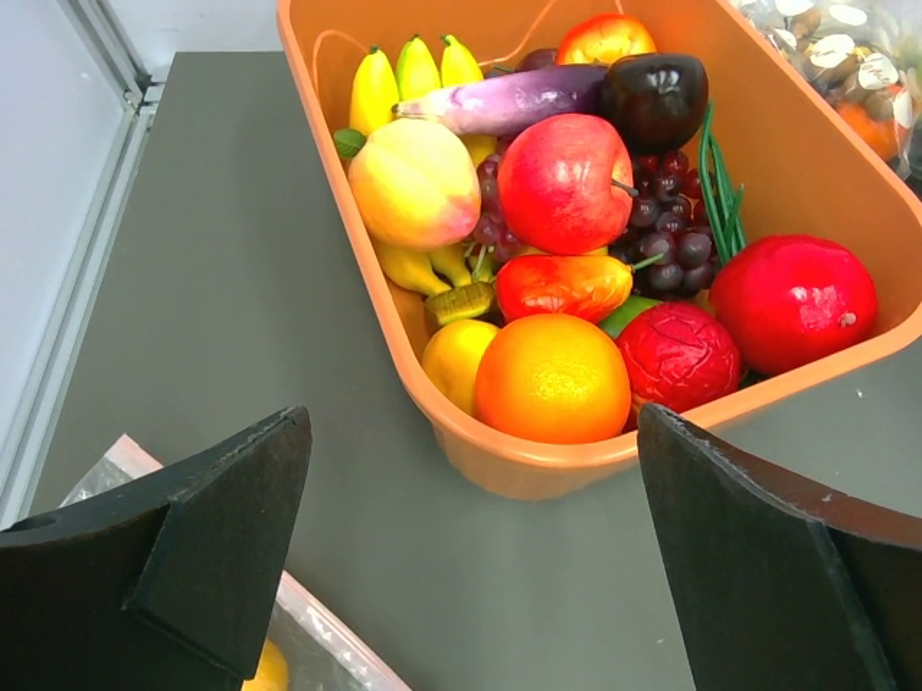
To center on the red fruit at (795,298), the arm must translate right.
The forward distance from the fingertips along the approach axis to the red fruit at (795,298) is 11.0 centimeters.
